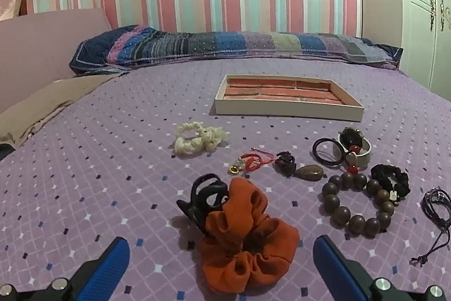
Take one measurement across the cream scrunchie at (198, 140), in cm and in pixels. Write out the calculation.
Physical size ≈ 8.0 cm
Opposite edges: (175, 140), (228, 134)
Apparent size = √((228 - 175)² + (140 - 134)²) = 53 px
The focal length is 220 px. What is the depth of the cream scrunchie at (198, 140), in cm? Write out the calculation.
Depth = focal length · physical size / apparent size = 220 · 8.0 / 53 = 33.2 cm
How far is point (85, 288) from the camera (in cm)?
6.5
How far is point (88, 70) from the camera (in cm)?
111.8
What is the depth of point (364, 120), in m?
0.427
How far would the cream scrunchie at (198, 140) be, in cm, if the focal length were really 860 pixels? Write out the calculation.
Depth = focal length · physical size / apparent size = 860 · 8.0 / 53 = 129.8 cm
